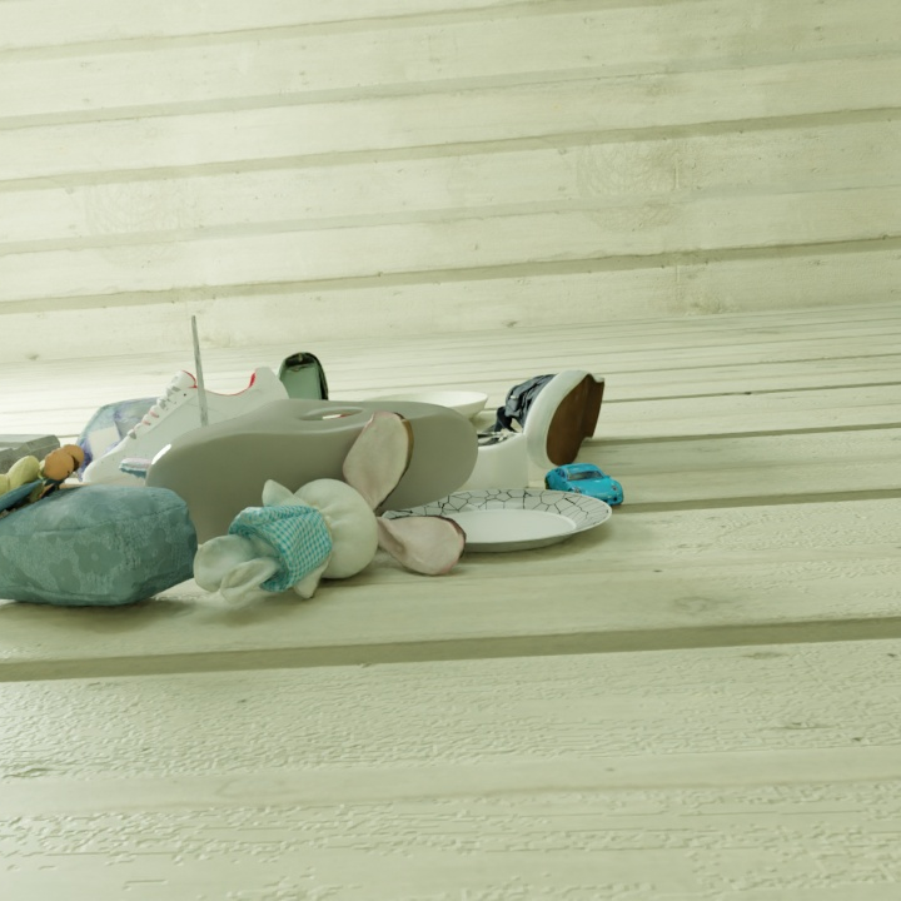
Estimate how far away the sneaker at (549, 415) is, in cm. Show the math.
Opposite edges: (479, 434), (594, 434)
Physical span parallel to the image plane: about 12.6 cm
Span in pixels = 594 - 479 = 115 px
Focal length: about 1150 px
Distance from the camera = focal length * physical span / span in pixels = 1150 * 12.6 / 115 = 126.0 cm
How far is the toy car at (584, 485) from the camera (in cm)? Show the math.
Opposite edges: (545, 475), (624, 498)
Physical span parallel to the image plane: about 7.5 cm
Span in pixels = sqrt((624 - 545)^2 + (498 - 475)^2) = 82 px
Distance from the camera = focal length * physical span / span in pixels = 1150 * 7.5 / 82 = 105.2 cm
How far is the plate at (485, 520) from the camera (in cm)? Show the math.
Opposite edges: (385, 515), (611, 508)
Physical span parallel to the image plane: about 18.9 cm
Span in pixels = sqrt((611 - 385)^2 + (515 - 508)^2) = 226 px
Distance from the camera = focal length * physical span / span in pixels = 1150 * 18.9 / 226 = 96.2 cm
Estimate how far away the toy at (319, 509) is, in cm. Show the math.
Opposite edges: (192, 566), (410, 456)
Physical span parallel to the image plane: about 17.8 cm
Span in pixels = sqrt((410 - 192)^2 + (566 - 456)^2) = 244 px
Distance from the camera = focal length * physical span / span in pixels = 1150 * 17.8 / 244 = 83.9 cm
